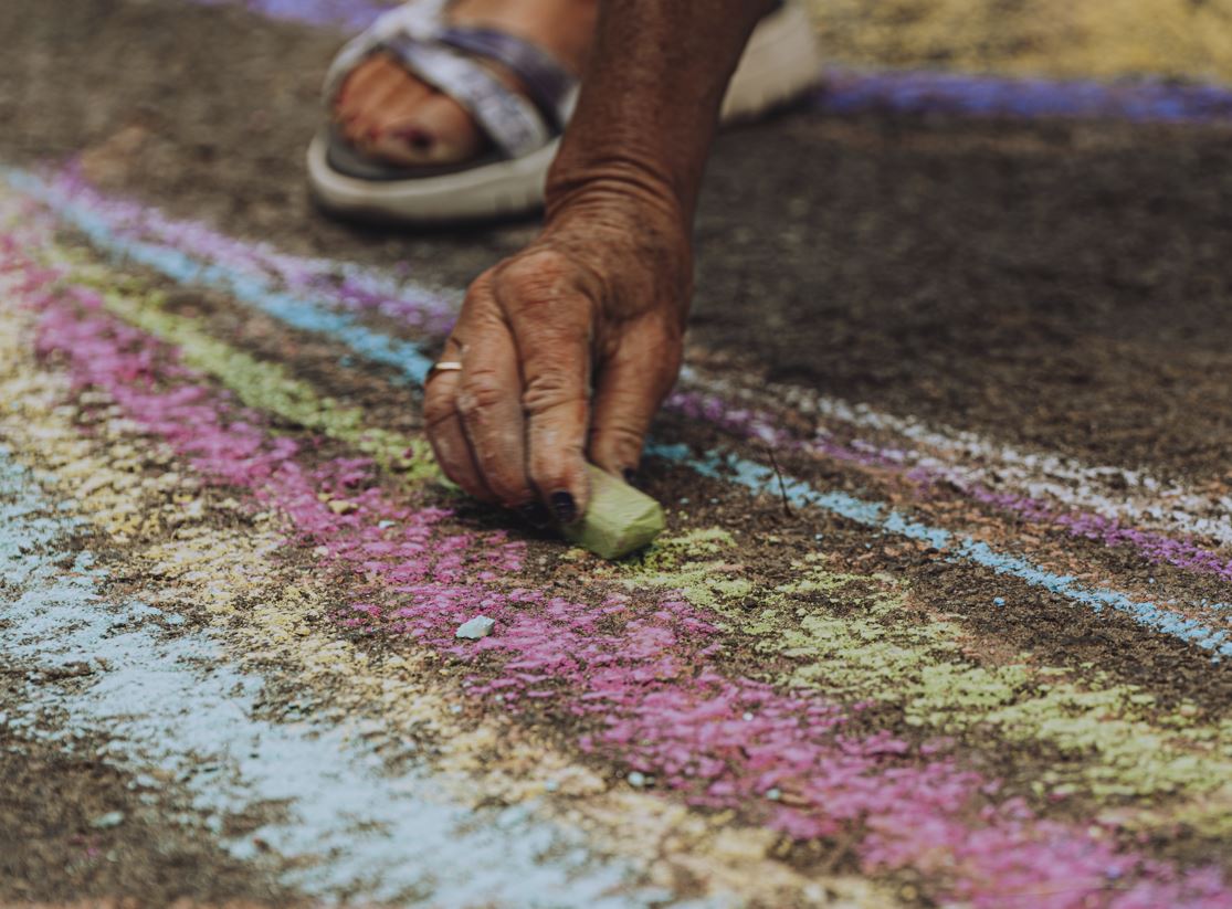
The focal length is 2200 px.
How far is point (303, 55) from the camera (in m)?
1.242
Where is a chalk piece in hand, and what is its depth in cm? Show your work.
Location: (614, 517)
Endpoints: (565, 528), (663, 517)
Size in the image = √((663 − 565)² + (528 − 517)²) = 99 px
Actual size ≈ 3.1 cm
Distance = focal length × actual size ÷ size in the image = 2200 × 3.1 ÷ 99 = 68.9 cm
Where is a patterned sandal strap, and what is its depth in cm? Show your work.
Location: (475, 94)
Endpoints: (396, 38), (545, 145)
Size in the image = √((545 − 396)² + (145 − 38)²) = 183 px
Actual size ≈ 8.3 cm
Distance = focal length × actual size ÷ size in the image = 2200 × 8.3 ÷ 183 = 99.8 cm
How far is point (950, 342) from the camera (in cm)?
85.5
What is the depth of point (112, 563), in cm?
68.8
